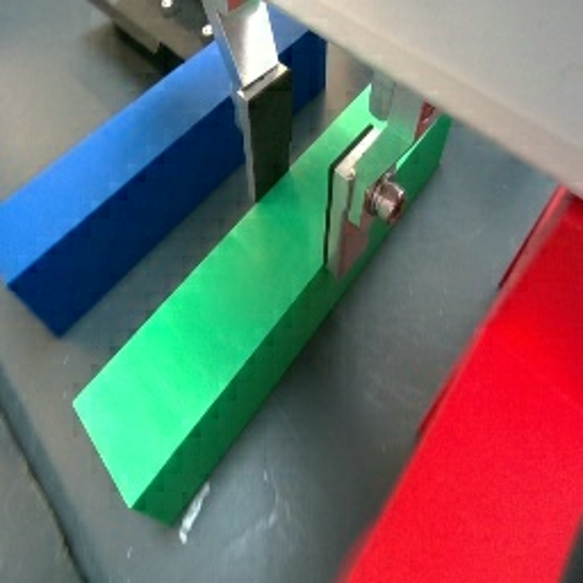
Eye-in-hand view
> Which is the more distant of the surface at (356, 472) and the surface at (565, 231)?
The surface at (356, 472)
> Can the camera see the green bar right now?
Yes
